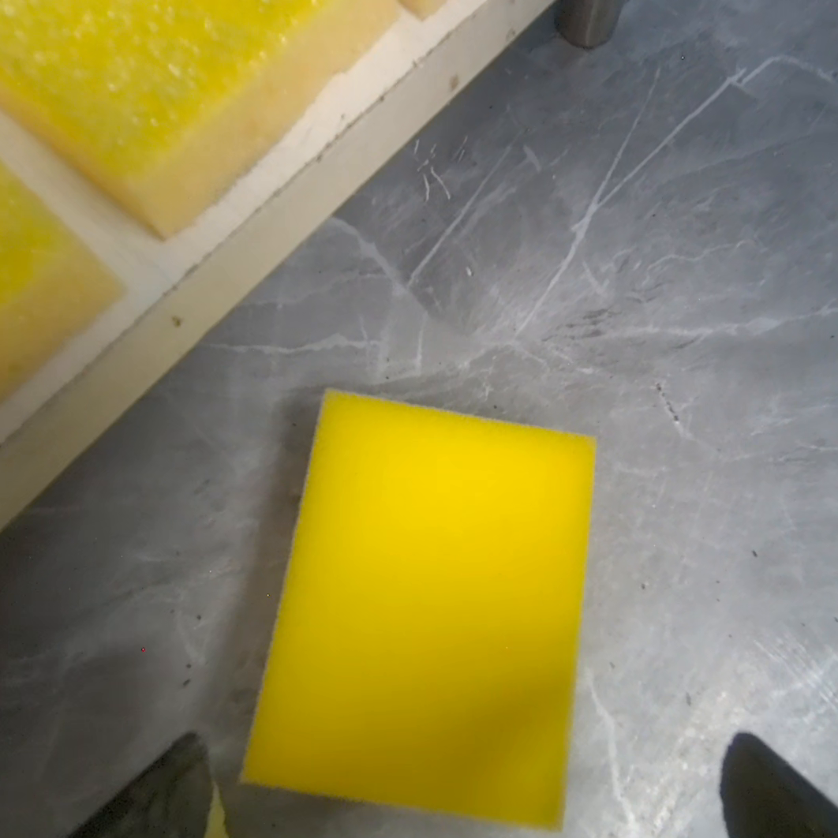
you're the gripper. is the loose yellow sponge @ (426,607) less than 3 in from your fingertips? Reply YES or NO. YES
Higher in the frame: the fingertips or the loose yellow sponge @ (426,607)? the loose yellow sponge @ (426,607)
